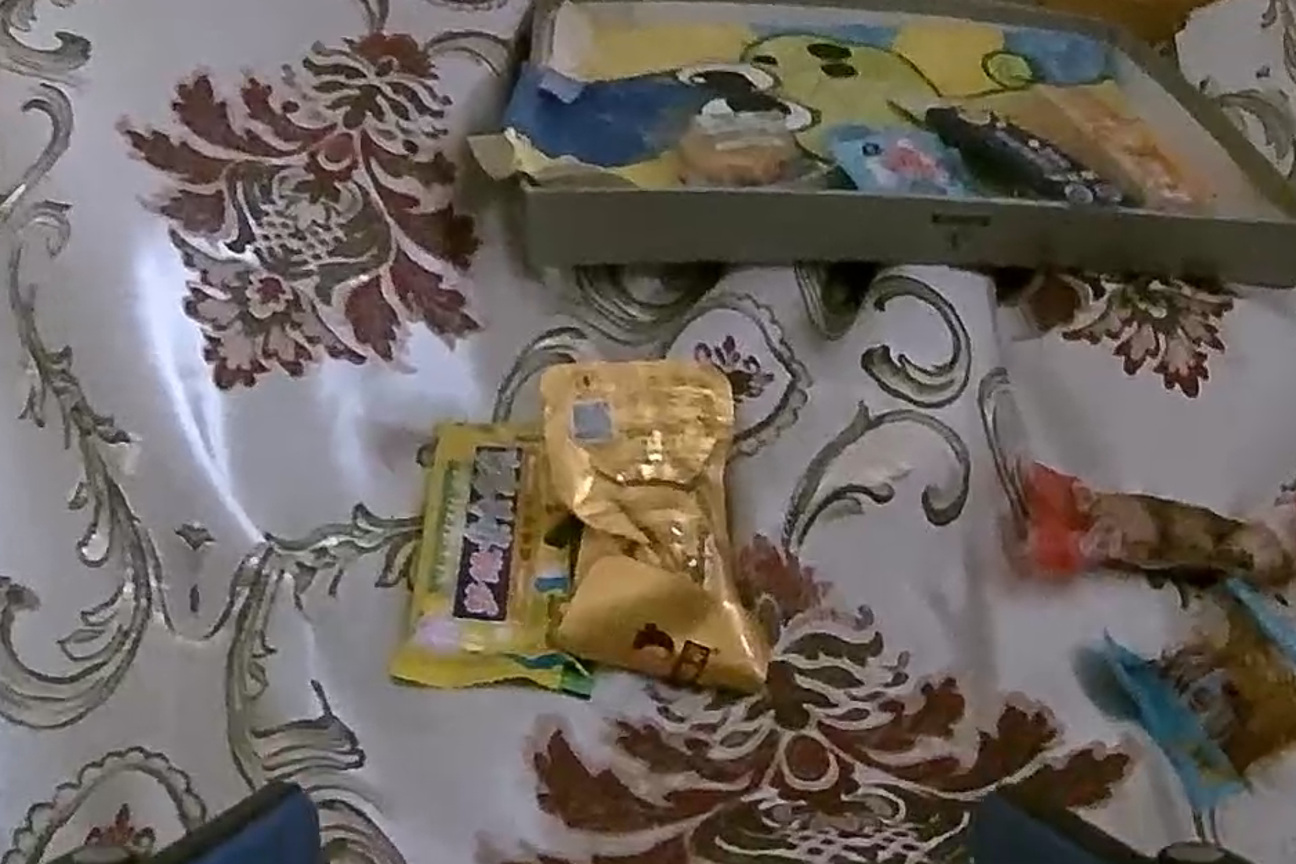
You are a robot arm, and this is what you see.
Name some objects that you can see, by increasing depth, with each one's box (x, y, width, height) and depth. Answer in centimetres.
yellow snack package: [390, 423, 201, 274]; 31.0 cm
yellow snack package: [540, 359, 228, 334]; 31.6 cm
red clear snack package: [1006, 460, 289, 128]; 34.2 cm
blue snack package: [828, 124, 145, 72]; 41.6 cm

